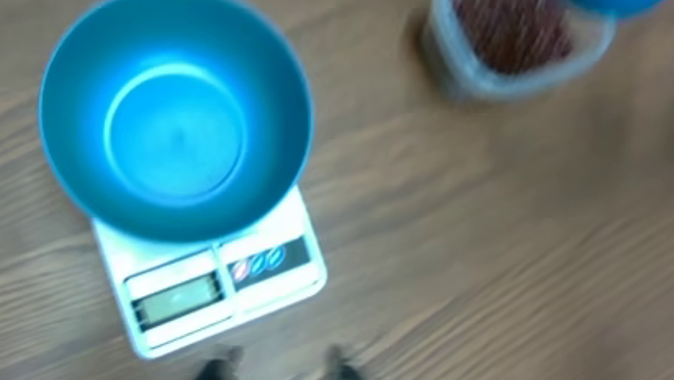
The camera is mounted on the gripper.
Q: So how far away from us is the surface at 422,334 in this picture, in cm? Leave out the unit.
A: 45.6
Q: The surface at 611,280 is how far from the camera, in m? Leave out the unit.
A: 0.529
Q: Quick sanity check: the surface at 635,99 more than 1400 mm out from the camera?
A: No
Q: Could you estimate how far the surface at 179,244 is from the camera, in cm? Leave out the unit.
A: 31.0
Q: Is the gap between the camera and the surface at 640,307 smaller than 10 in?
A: No
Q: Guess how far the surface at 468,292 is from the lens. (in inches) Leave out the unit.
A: 18.8
